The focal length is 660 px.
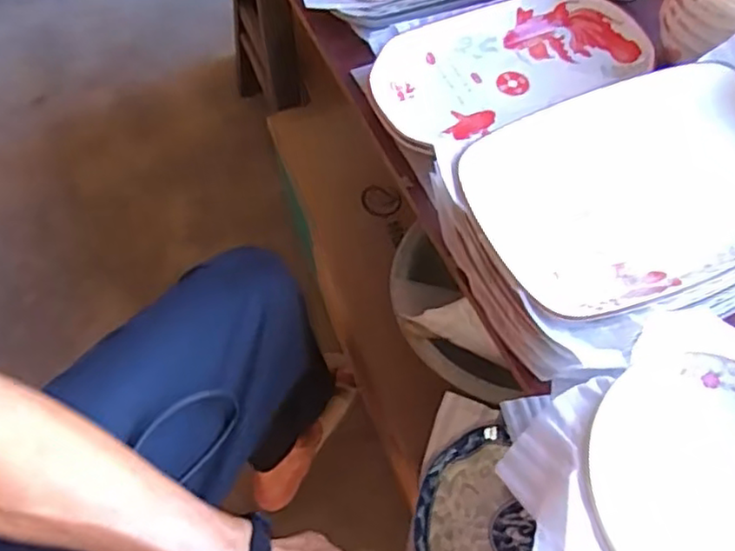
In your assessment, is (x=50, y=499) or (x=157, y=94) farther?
(x=157, y=94)

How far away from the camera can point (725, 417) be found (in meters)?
0.443

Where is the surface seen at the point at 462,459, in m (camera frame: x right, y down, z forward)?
(0.092, 0.176, 0.626)

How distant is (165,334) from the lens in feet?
1.840

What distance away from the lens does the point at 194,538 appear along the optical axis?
42.7cm

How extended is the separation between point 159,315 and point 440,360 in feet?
0.910

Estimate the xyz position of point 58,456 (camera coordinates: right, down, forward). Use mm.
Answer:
(-169, 100, 378)

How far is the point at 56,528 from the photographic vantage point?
38.4 cm

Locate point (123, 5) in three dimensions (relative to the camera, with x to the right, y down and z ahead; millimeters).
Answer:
(-591, -661, 1659)

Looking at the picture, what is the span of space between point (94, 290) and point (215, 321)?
2.479ft

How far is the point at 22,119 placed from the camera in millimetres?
1459

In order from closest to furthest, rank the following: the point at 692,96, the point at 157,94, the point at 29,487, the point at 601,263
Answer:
the point at 29,487
the point at 601,263
the point at 692,96
the point at 157,94

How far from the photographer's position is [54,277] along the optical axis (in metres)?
1.256

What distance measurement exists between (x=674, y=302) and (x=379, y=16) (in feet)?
1.538

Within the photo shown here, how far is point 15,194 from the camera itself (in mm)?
1322

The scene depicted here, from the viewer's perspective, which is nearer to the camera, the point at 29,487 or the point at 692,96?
the point at 29,487

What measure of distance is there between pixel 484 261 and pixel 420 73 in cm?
28.4

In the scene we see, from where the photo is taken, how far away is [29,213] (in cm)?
131.0

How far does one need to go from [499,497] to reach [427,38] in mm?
488

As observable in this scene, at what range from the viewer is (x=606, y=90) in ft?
1.885

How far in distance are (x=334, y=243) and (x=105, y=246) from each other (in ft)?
1.782

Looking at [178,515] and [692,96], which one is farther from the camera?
[692,96]

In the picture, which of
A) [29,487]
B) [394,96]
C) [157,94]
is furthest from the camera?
[157,94]
